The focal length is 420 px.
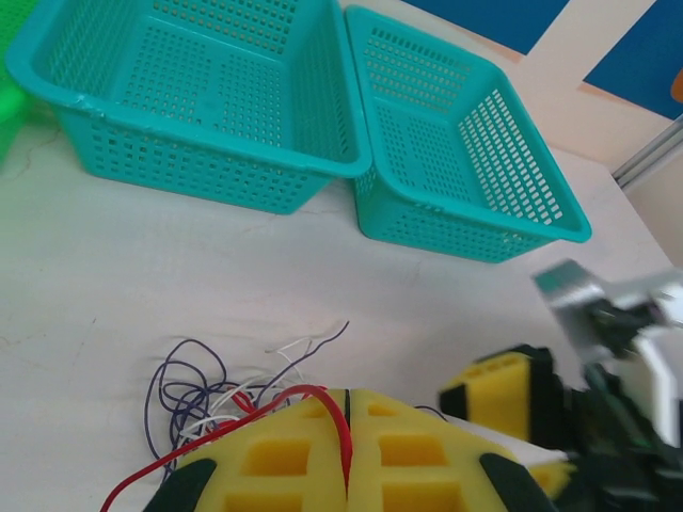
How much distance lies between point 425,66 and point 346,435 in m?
0.632

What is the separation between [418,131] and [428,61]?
0.327 feet

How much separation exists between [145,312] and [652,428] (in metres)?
0.314

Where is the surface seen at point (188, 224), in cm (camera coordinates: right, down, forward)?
(-13.6, -2.7, 37.1)

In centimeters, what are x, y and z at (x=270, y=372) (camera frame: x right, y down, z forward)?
(-5.5, 9.1, 32.3)

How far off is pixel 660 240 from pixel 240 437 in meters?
0.982

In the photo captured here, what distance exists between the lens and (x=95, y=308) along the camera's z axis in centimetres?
29.9

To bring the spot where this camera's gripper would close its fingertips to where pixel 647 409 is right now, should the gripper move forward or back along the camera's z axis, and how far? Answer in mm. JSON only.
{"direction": "forward", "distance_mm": 97}

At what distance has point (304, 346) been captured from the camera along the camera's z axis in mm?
349

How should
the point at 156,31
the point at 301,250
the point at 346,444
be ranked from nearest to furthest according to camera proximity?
the point at 346,444, the point at 301,250, the point at 156,31

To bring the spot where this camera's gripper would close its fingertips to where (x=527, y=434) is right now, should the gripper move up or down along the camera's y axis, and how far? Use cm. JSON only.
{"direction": "down", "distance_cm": 7.9}

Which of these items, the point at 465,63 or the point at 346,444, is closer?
the point at 346,444

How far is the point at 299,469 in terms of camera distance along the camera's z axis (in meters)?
0.070

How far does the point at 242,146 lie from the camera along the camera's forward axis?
301 millimetres

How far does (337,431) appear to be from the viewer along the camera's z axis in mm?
71

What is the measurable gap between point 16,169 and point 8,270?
97mm

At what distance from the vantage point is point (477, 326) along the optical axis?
0.442m

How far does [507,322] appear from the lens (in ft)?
1.525

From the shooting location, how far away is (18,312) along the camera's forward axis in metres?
0.278

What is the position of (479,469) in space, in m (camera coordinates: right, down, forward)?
(0.020, 0.031, 0.060)

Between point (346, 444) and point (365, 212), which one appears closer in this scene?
point (346, 444)

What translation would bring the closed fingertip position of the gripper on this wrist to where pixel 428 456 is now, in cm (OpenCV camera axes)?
(1.3, 0.0, -2.2)

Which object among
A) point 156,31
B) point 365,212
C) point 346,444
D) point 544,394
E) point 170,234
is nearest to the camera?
point 346,444

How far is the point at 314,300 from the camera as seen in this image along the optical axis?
379mm

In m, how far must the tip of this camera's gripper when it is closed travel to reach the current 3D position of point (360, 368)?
0.271

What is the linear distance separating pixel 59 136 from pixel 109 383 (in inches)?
9.20

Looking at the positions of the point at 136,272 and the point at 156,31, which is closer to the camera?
the point at 136,272
